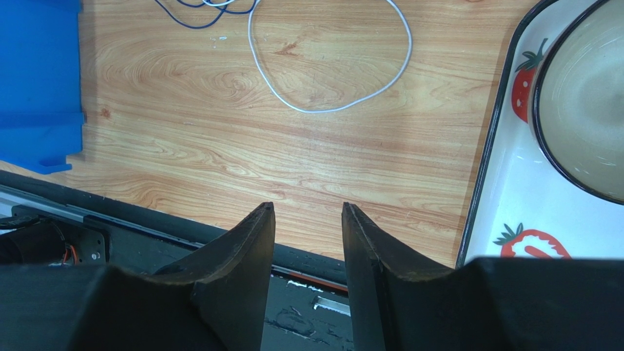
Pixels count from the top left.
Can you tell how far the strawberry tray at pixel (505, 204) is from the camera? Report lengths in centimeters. 26.0 cm
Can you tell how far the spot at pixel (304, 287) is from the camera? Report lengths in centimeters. 34.7 cm
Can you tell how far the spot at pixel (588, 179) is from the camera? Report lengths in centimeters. 18.8 cm
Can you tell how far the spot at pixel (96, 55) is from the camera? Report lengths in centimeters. 38.8 cm
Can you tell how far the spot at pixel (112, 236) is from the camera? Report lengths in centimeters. 43.7 cm
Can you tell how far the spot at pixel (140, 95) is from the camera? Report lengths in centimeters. 37.7 cm
